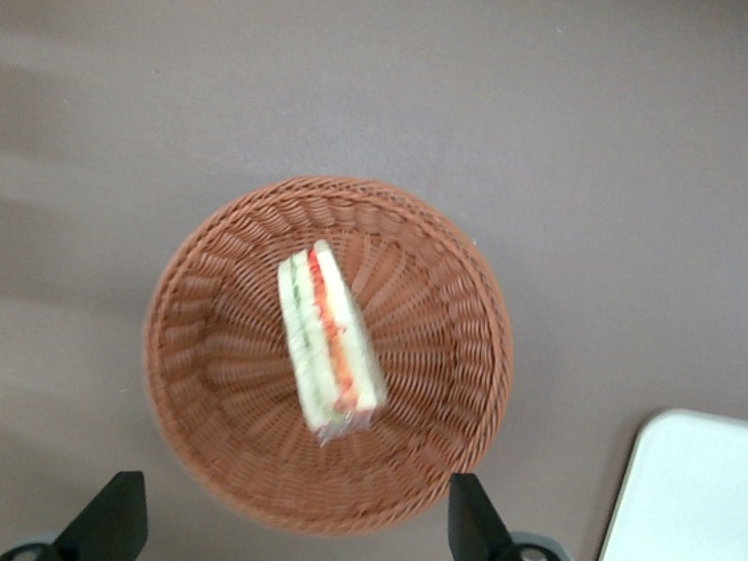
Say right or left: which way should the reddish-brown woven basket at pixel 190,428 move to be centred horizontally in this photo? right
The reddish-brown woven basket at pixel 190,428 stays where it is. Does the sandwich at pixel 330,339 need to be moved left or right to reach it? left
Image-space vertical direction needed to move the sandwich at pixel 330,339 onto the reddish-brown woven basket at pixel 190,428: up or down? down
